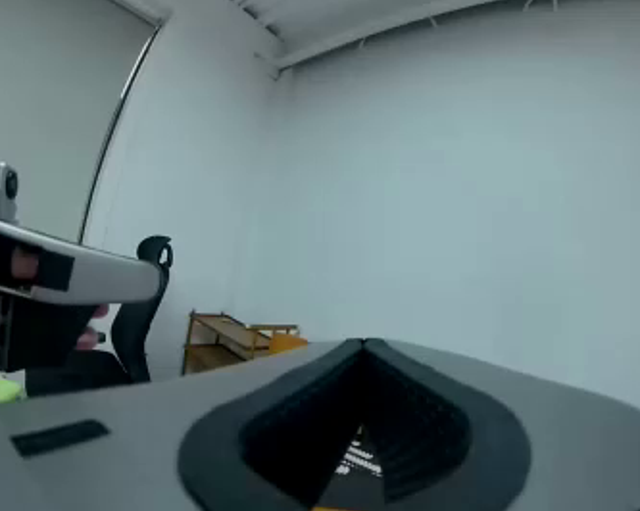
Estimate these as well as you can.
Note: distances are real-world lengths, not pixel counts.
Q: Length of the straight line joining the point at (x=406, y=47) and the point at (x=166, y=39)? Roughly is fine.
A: 164 centimetres
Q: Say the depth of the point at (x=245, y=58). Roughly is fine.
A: 200 centimetres
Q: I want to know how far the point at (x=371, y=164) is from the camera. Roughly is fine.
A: 161 centimetres
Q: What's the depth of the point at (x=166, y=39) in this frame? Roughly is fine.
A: 157 centimetres
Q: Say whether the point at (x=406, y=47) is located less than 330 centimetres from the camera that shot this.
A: yes
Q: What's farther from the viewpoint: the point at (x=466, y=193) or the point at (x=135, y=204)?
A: the point at (x=135, y=204)
